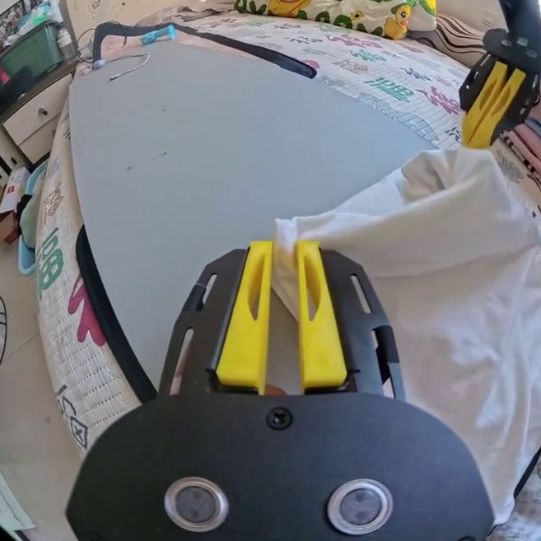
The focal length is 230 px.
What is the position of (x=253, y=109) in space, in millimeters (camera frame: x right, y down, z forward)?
(-36, -291, 353)

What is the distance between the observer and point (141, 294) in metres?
0.227

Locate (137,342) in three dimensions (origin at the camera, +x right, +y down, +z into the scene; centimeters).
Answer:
(-13.3, 7.6, 20.8)

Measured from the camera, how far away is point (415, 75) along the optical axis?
1.516 feet

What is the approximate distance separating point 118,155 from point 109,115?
0.716 ft

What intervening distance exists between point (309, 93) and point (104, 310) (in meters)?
0.513

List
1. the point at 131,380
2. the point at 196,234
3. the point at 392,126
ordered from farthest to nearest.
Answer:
the point at 392,126 → the point at 196,234 → the point at 131,380

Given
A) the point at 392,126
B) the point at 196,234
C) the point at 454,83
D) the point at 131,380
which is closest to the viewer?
the point at 131,380

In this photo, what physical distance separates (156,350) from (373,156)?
1.216 feet

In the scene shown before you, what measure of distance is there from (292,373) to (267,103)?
0.437m

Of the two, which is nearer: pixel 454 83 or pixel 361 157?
pixel 361 157

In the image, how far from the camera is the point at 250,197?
26.9cm

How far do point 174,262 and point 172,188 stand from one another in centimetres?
11.2

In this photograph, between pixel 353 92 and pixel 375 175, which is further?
pixel 353 92

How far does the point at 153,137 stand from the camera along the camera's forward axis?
0.338 meters

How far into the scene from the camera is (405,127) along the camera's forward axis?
335 mm

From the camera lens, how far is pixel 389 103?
1.251ft

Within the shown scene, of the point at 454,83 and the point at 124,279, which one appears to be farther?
the point at 454,83

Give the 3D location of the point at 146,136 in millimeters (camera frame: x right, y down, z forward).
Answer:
(-234, -235, 340)

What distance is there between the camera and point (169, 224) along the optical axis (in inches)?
10.25

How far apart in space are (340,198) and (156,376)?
27.8cm

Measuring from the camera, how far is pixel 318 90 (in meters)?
0.384

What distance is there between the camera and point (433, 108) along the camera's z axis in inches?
15.09
